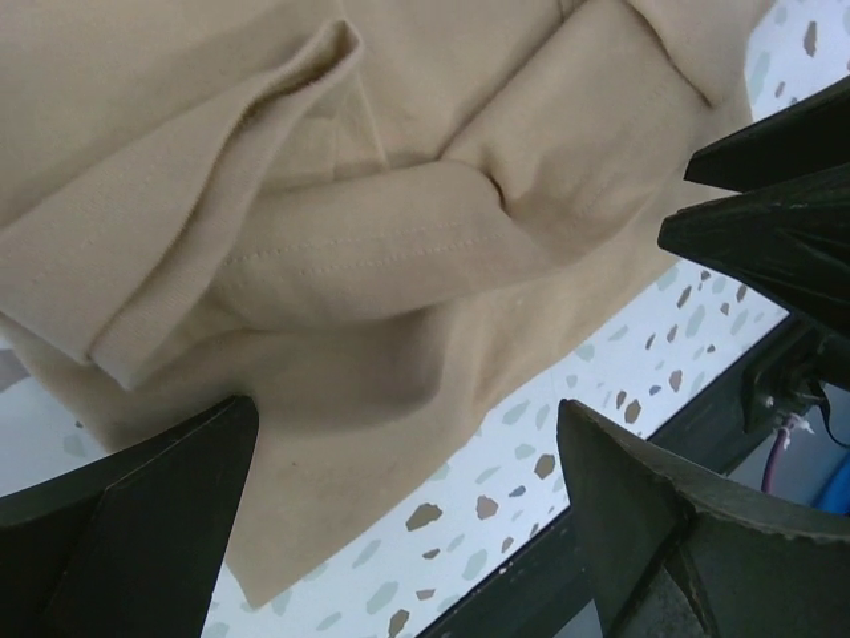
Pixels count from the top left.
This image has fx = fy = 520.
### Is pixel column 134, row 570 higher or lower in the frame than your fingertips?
lower

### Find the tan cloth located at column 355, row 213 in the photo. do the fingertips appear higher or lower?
lower

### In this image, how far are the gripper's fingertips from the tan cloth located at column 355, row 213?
57 millimetres

